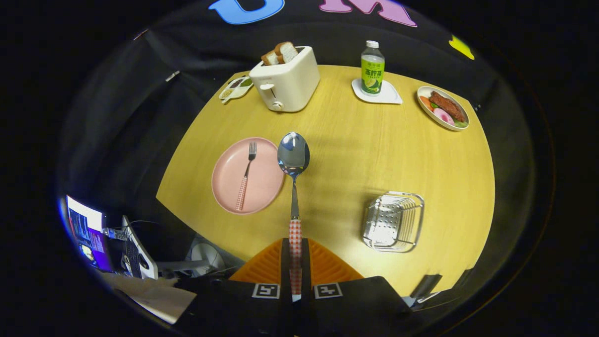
distance the bottle seen at [372, 68] and the small sectioned dish seen at [236, 87]
a. 41.4 inches b. 21.8 inches
-> b
How much distance separates the camera from the small sectioned dish seen at [236, 87]?
a. 11.6 inches b. 23.5 inches
-> b
Of the pink plate seen at [248, 175] and the toaster seen at [285, 79], which has the smaller depth?
a. the toaster b. the pink plate
-> a
How much distance separates the camera from the worktop seen at [353, 156]?
a. 48.3 inches b. 7.3 inches c. 25.7 inches d. 13.7 inches
-> d
